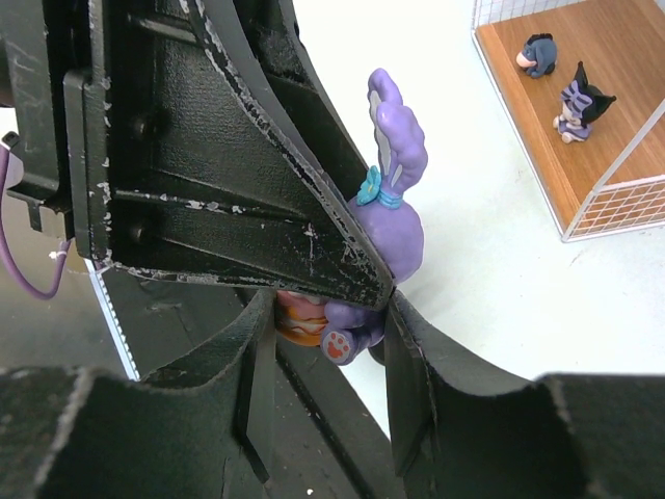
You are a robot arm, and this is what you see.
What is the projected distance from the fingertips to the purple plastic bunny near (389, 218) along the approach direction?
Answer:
The purple plastic bunny near (389, 218): 9mm.
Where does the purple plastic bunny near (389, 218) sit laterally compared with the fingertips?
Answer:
Best guess: 18mm right.
